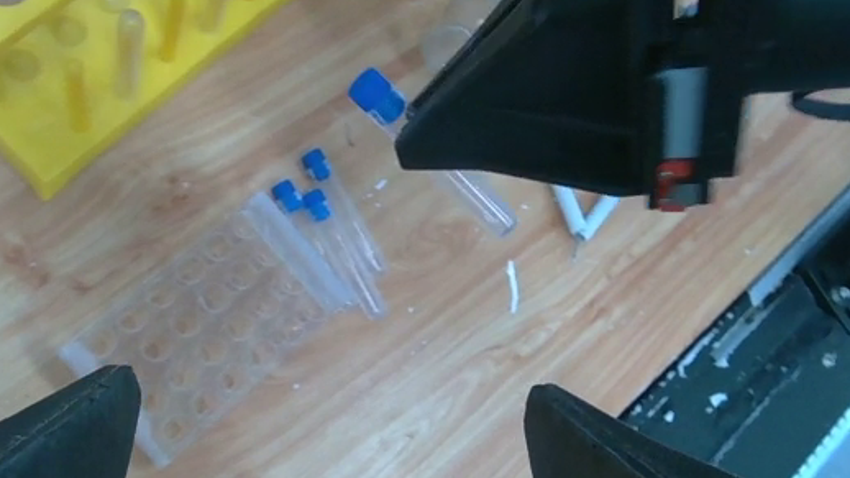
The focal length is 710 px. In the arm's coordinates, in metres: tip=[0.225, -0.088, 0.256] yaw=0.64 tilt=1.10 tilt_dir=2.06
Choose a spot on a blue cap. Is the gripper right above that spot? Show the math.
Blue cap: at (373, 92)
Spot straight below the gripper: (205, 424)
Error right in the picture ≈ 0.030 m
Error up in the picture ≈ 0.105 m
Picture right, in the arm's axes = (cos(yaw), sin(yaw)) = (cos(0.64), sin(0.64)) = (0.802, 0.597)
Picture up, in the arm's axes = (-sin(yaw), cos(yaw)) = (-0.597, 0.802)
Move = error right × picture right + error up × picture up = 0.030 × (0.802, 0.597) + 0.105 × (-0.597, 0.802) = (-0.039, 0.102) m
New position = tip + move = (0.225, -0.088) + (-0.039, 0.102) = (0.186, 0.014) m
Length of the move = √((-0.039)² + 0.102²) = 0.109 m
Lined up (within 0.02 m)? 0.109 ≥ 0.02, so no
